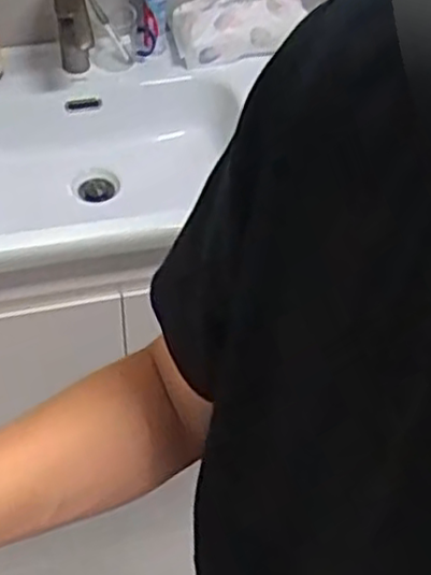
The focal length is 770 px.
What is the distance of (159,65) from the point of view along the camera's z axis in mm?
1271

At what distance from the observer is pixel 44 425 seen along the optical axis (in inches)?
16.17

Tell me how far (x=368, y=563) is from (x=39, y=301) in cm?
79.3

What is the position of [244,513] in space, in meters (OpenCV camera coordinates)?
(0.015, 0.116, 0.395)

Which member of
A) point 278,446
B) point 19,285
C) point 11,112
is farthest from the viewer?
point 11,112

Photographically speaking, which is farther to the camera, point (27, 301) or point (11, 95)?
point (11, 95)

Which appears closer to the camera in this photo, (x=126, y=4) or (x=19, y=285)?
(x=19, y=285)

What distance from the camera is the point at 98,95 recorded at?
123.5cm

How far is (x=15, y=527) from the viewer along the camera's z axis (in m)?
0.398

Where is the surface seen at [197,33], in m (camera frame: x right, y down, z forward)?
(-0.030, -0.418, 1.253)

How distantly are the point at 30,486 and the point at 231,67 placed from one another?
3.283 ft

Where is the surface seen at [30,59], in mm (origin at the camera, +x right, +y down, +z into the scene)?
(-304, -375, 1246)

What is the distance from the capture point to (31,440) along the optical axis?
1.319 ft

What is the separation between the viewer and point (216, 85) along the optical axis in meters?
1.267

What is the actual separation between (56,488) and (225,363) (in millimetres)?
118

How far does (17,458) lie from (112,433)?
0.197 feet

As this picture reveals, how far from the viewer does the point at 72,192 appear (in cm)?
123.5

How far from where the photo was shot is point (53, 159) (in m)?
1.218

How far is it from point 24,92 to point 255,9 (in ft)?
1.315

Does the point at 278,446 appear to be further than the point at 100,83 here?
No

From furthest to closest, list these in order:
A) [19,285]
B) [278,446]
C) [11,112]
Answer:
[11,112] > [19,285] > [278,446]

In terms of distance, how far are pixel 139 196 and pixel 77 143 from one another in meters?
0.131

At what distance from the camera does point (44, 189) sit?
3.972 ft
